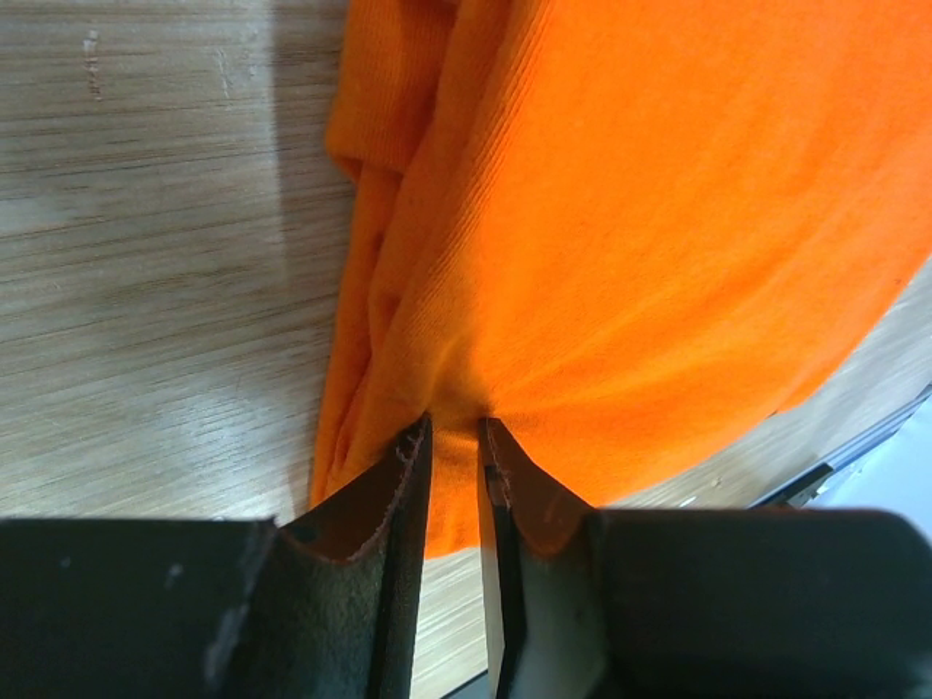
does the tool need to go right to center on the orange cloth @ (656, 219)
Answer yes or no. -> yes
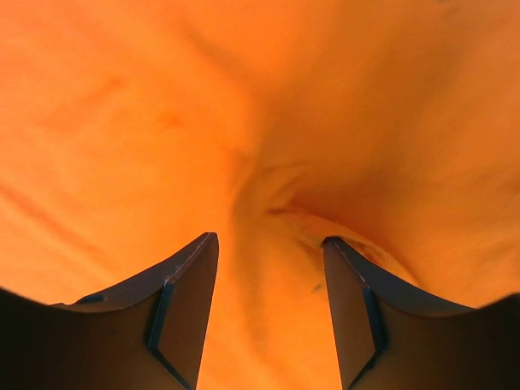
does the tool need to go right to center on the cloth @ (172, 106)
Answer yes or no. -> no
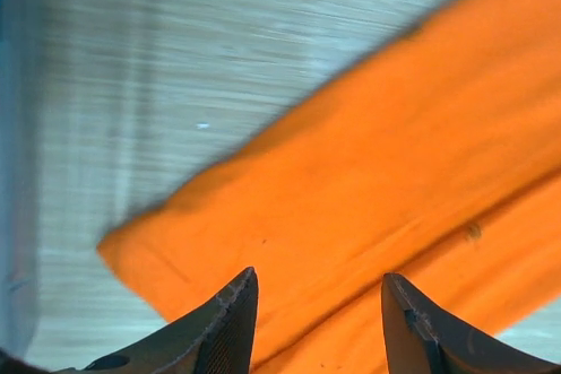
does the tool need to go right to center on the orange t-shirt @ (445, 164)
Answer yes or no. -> yes
